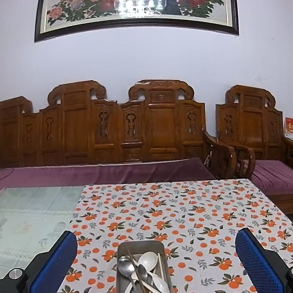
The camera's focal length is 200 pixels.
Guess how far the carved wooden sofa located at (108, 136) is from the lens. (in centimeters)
156.2 centimeters
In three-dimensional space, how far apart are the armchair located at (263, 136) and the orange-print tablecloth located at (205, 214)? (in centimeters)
126.9 centimeters
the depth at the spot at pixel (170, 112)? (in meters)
1.566 meters
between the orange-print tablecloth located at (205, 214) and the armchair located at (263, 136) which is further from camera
The armchair
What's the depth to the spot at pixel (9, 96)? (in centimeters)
154.7 centimeters
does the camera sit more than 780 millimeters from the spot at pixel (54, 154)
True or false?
True
